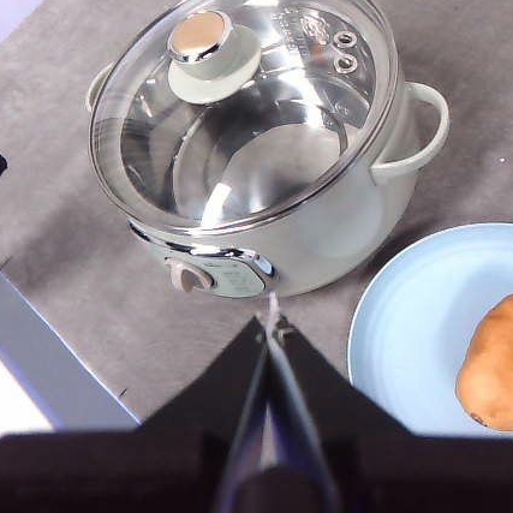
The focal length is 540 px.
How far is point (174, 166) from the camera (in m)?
0.497
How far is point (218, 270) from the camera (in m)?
0.389
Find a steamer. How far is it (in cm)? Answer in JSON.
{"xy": [273, 237], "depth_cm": 35.9}
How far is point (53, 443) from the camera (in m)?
0.056
